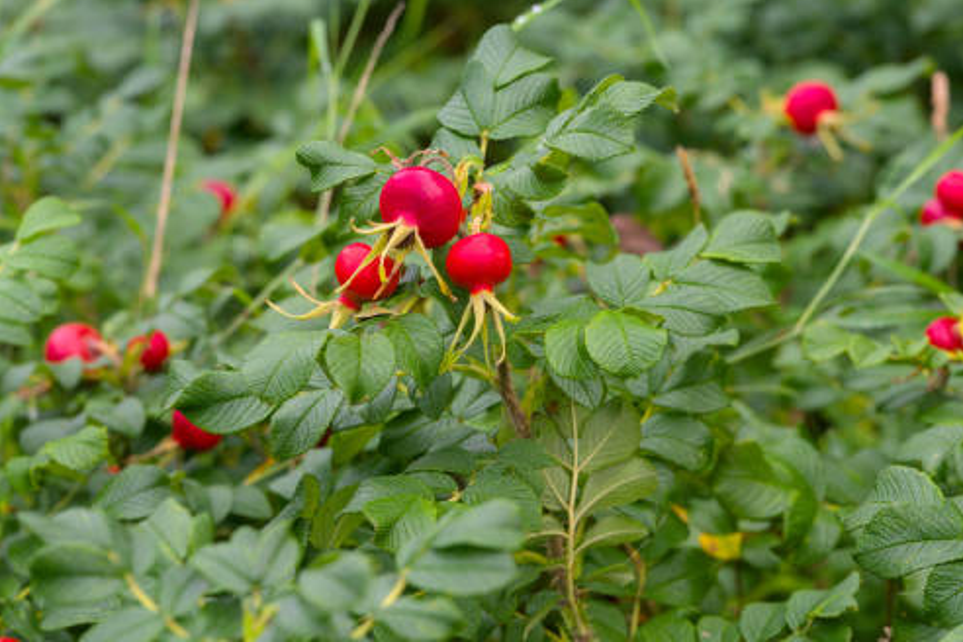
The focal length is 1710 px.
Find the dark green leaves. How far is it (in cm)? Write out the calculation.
Position in the image: (603, 120)
Endpoints: (550, 147), (658, 89)
Size in the image = √((658 − 550)² + (147 − 89)²) = 123 px
Real size ≈ 4.1 cm
Depth = focal length × real size / size in the image = 1710 × 4.1 / 123 = 57.0 cm
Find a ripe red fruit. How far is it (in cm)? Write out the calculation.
Position in the image: (480, 280)
Endpoints: (480, 231), (486, 357)
Size in the image = √((486 − 480)² + (357 − 231)²) = 126 px
Real size ≈ 4.1 cm
Depth = focal length × real size / size in the image = 1710 × 4.1 / 126 = 55.6 cm
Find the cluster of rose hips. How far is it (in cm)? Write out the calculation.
Position in the image: (419, 231)
Endpoints: (271, 304), (504, 241)
Size in the image = √((504 − 271)² + (304 − 241)²) = 241 px
Real size ≈ 7.8 cm
Depth = focal length × real size / size in the image = 1710 × 7.8 / 241 = 55.3 cm
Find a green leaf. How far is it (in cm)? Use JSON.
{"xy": [915, 539], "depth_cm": 57.1}
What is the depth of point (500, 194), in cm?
56.9
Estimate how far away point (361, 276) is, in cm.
57.1
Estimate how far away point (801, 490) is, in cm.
66.2
